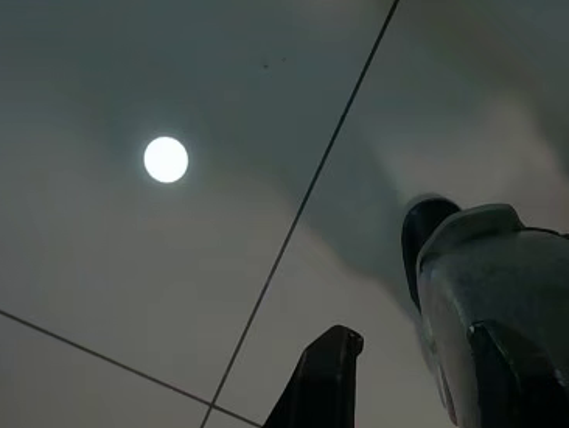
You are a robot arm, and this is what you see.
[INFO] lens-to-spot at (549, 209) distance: 22.3 in
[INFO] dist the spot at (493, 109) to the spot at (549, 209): 4.2 in
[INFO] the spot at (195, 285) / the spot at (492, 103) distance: 12.8 in
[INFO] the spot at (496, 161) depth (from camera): 22.2 in
